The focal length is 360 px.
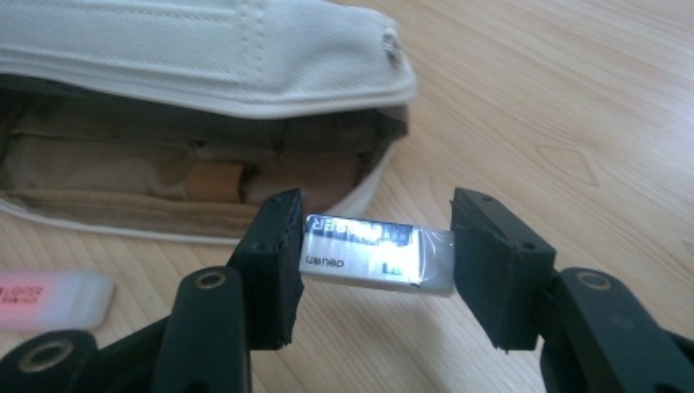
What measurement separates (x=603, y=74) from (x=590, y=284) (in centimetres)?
18.5

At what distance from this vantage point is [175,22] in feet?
0.373

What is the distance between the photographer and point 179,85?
0.392ft

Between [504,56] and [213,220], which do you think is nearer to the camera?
[213,220]

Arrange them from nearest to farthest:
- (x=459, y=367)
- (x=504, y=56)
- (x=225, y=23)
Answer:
1. (x=225, y=23)
2. (x=459, y=367)
3. (x=504, y=56)

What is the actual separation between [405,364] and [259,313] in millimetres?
85

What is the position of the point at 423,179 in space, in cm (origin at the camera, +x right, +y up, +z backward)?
(3.7, 0.8, -17.3)

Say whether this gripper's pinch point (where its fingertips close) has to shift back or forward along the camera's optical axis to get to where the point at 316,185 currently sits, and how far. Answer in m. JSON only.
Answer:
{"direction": "forward", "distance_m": 0.051}

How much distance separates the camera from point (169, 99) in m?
0.123

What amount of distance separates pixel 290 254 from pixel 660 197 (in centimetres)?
17.3

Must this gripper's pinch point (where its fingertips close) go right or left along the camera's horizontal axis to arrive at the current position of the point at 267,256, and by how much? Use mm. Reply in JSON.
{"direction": "left", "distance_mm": 24}

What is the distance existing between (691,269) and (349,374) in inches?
5.64

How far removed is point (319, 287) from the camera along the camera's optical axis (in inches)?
5.94

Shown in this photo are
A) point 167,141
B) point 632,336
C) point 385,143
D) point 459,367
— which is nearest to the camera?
point 632,336

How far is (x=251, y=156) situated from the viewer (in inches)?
6.70

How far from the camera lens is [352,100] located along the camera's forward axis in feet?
0.355

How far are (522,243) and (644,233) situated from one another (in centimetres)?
12.3

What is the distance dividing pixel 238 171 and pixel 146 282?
64 mm

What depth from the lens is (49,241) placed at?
0.565 ft

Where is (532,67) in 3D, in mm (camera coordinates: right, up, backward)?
(107, 73, -203)

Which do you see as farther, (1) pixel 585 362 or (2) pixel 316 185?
(2) pixel 316 185

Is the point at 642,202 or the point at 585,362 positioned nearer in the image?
the point at 585,362

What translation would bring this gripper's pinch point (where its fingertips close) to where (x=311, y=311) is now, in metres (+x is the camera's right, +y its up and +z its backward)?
(-0.023, -0.041, -0.034)

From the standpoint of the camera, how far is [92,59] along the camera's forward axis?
0.413ft

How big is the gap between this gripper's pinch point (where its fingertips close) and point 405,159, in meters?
0.074

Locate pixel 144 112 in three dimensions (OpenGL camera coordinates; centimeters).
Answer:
(-10.9, 4.5, -19.1)

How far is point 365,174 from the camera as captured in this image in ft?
0.517
